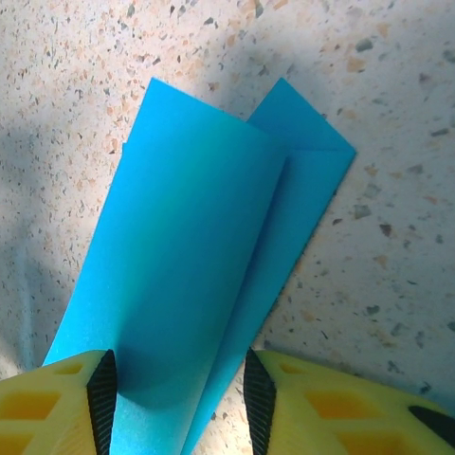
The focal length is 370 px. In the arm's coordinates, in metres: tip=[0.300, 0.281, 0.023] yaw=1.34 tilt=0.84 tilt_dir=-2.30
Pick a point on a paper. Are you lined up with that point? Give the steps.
Paper: at (183, 247)
Where the gripper would land, going straight down: (180, 369)
Offset right in the image ≈ 0.005 m
Offset up in the image ≈ 0.031 m
Image right, in the arm's axes = (cos(yaw), sin(yaw)) = (cos(1.34), sin(1.34)) = (0.229, 0.973)
Image up, in the arm's axes = (-sin(yaw), cos(yaw)) = (-0.973, 0.229)
Move = offset right × image right + offset up × image up = 0.005 × (0.229, 0.973) + 0.031 × (-0.973, 0.229) = (-0.029, 0.012) m
New position = tip + move = (0.300, 0.281) + (-0.029, 0.012) = (0.271, 0.293) m
Length of the move = √((-0.029)² + 0.012²) = 0.031 m
Lined up (within 0.02 m)? 0.031 ≥ 0.02, so no
